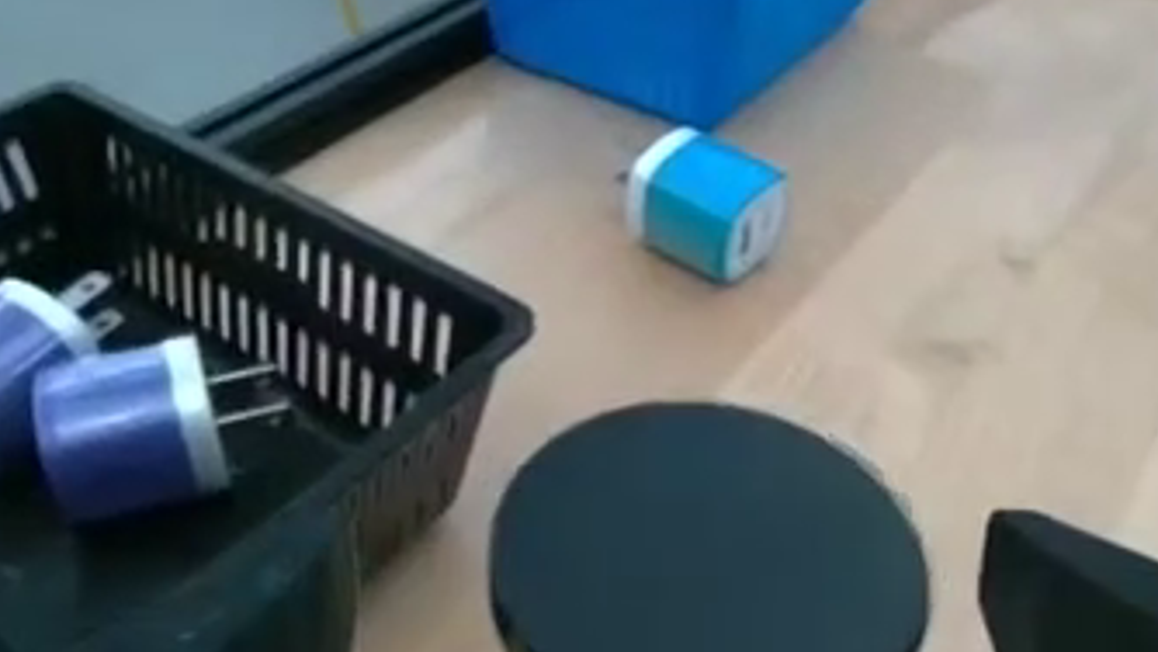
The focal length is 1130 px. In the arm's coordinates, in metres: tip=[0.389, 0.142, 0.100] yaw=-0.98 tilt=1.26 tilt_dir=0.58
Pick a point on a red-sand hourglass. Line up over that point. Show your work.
Red-sand hourglass: at (709, 577)
Spot straight below the gripper: (659, 579)
Offset right in the picture ≈ 0.005 m
Offset up in the picture ≈ 0.000 m
Picture right, in the arm's axes = (cos(yaw), sin(yaw)) = (cos(-0.98), sin(-0.98)) = (0.557, -0.830)
Picture up, in the arm's axes = (-sin(yaw), cos(yaw)) = (0.830, 0.557)
Move = offset right * picture right + offset up * picture up = 0.005 * (0.557, -0.830) + 0.000 * (0.830, 0.557) = (0.003, -0.004) m
Goal = tip + move = (0.389, 0.142) + (0.003, -0.004) = (0.392, 0.138) m
Length of the move = sqrt(0.003^2 + (-0.004)^2) = 0.005 m
Lined up already (within 0.02 m)? 0.005 < 0.02, so yes
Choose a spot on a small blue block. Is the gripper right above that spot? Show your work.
Small blue block: at (709, 202)
Spot straight below the gripper: (659, 579)
Offset right in the picture ≈ 0.032 m
Offset up in the picture ≈ 0.184 m
Picture right, in the arm's axes = (cos(yaw), sin(yaw)) = (cos(-0.98), sin(-0.98)) = (0.557, -0.830)
Picture up, in the arm's axes = (-sin(yaw), cos(yaw)) = (0.830, 0.557)
Move = offset right * picture right + offset up * picture up = 0.032 * (0.557, -0.830) + 0.184 * (0.830, 0.557) = (0.171, 0.076) m
Goal = tip + move = (0.389, 0.142) + (0.171, 0.076) = (0.560, 0.218) m
Length of the move = sqrt(0.171^2 + 0.076^2) = 0.187 m
Lined up (within 0.02 m)? 0.187 >= 0.02, so no
